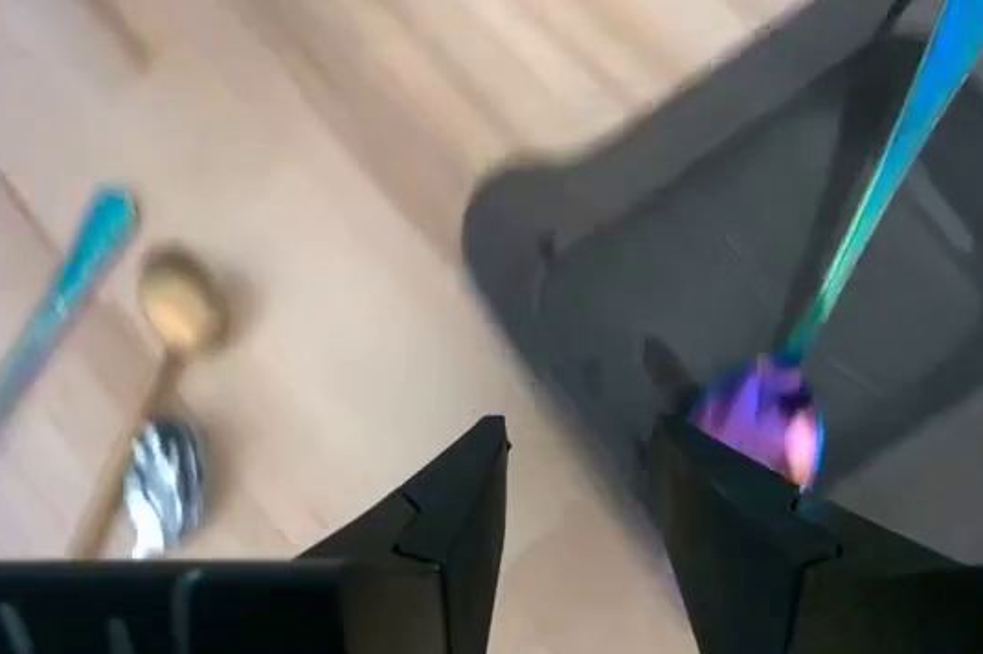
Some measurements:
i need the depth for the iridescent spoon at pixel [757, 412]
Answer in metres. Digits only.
0.192
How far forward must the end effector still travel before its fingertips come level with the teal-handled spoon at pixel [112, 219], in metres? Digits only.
0.141
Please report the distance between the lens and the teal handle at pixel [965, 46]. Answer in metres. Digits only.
0.183
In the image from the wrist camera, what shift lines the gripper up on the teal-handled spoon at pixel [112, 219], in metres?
left by 0.178, up by 0.015
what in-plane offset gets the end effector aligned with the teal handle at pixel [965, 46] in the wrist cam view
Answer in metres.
right by 0.124, up by 0.075
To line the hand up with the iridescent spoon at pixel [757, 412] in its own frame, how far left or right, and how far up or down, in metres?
right by 0.062, down by 0.036
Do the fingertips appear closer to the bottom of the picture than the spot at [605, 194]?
yes
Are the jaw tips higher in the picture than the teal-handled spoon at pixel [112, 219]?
no
